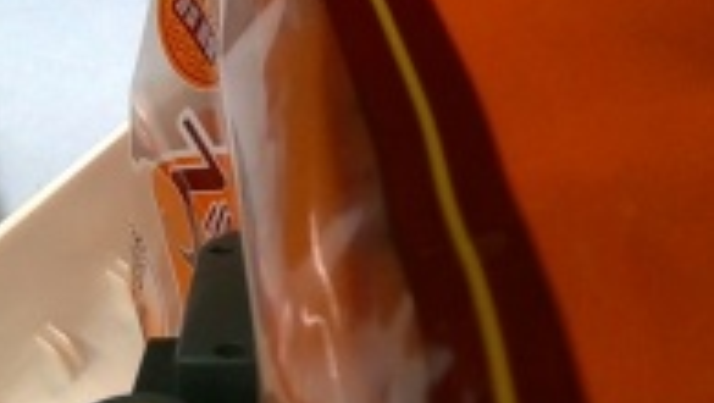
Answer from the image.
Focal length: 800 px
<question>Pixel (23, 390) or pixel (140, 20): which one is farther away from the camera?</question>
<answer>Pixel (140, 20)</answer>
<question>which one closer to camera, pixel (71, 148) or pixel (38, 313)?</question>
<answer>Pixel (38, 313)</answer>
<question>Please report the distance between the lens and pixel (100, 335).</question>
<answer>20.1 cm</answer>
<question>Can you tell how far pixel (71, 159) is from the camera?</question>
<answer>25.3 cm</answer>
